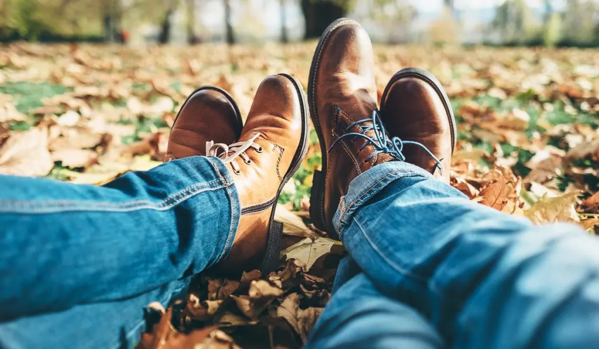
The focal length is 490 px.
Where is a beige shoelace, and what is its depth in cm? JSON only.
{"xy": [233, 148], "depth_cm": 57.8}
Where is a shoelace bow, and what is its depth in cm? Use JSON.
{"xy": [381, 140], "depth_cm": 64.0}
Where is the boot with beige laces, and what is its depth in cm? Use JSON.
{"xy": [264, 169], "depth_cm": 57.2}
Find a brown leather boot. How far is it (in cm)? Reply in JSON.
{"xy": [342, 114], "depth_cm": 72.0}
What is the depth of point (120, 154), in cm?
76.7
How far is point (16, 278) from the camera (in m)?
0.330
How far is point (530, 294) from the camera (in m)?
0.312
